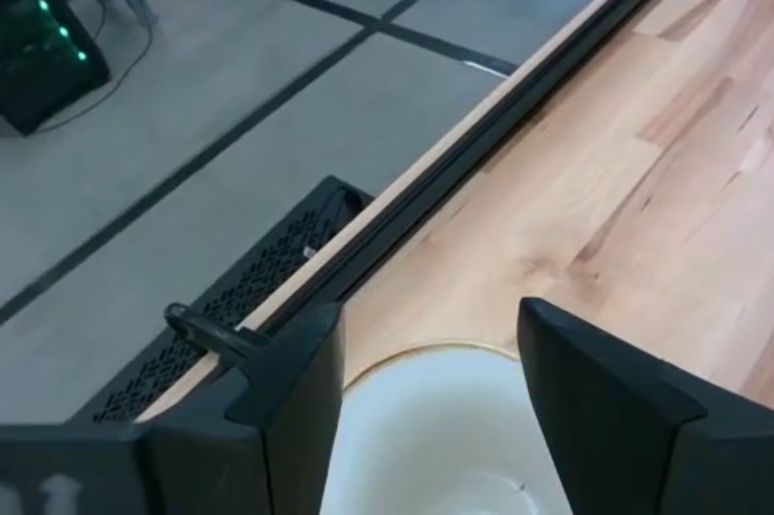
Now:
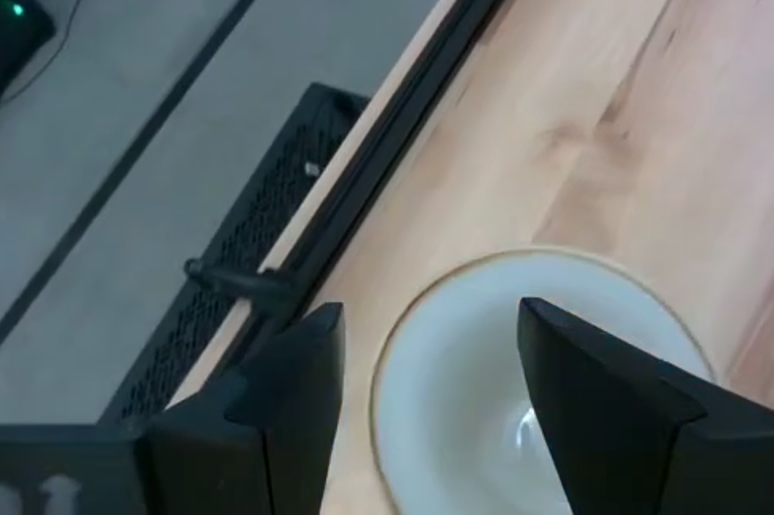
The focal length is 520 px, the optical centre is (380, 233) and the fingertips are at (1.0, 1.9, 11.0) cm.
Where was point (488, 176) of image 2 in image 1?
[466, 287]
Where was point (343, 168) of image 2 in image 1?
[336, 252]
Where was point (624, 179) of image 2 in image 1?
[587, 315]
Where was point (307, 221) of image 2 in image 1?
[293, 291]
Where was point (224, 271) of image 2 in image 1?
[202, 321]
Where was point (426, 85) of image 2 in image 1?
[425, 197]
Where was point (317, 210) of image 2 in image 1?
[303, 284]
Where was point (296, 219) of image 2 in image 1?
[282, 289]
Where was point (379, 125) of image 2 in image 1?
[377, 221]
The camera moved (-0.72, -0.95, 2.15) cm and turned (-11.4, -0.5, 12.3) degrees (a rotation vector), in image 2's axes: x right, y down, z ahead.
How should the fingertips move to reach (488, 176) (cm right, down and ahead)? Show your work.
In image 1: (466, 287)
Lens distortion: small
With the camera's turn undone = (466, 287) rotated by (11.4, 0.5, -12.3) degrees = (469, 164)
Parallax in x = 469 - 488 = -19 px
Pixels from centre = 469 - 380 = 89 px
Depth = (focal length * move right - pixels from centre * move ahead) / parallax = (520 * (-0.72) - 89 * 2.15) / (-19) = (-374.4 - 191.35) / (-19) = -565.75 / (-19) = 29.8 cm
Right of the camera = (x - centre x) * depth / focal length = (488 - 380) * 29.8 / 520 = 6.2 cm
Down from the camera = (y - centre y) * depth / focal length = (176 - 233) * 29.8 / 520 = -3.3 cm
From the fingertips = (right, down, depth) - fingertips = (6.2, -3.3, 29.8) - (1.0, 1.9, 11.0) = (5.2, -5.2, 18.8) cm
Between the fingers? no
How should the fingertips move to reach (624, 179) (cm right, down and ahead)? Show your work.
In image 1: (587, 315)
Lens distortion: small
With the camera's turn undone = (587, 315) rotated by (11.4, 0.5, -12.3) degrees = (593, 165)
Parallax in x = 593 - 624 = -31 px
Pixels from centre = 593 - 380 = 213 px
Depth = (focal length * move right - pixels from centre * move ahead) / parallax = (520 * (-0.72) - 213 * 2.15) / (-31) = (-374.4 - 457.95) / (-31) = -832.35 / (-31) = 26.9 cm
Right of the camera = (x - centre x) * depth / focal length = (624 - 380) * 26.9 / 520 = 12.6 cm
Down from the camera = (y - centre y) * depth / focal length = (179 - 233) * 26.9 / 520 = -2.8 cm
From the fingertips = (right, down, depth) - fingertips = (12.6, -2.8, 26.9) - (1.0, 1.9, 11.0) = (11.6, -4.7, 15.9) cm
Between the fingers? no
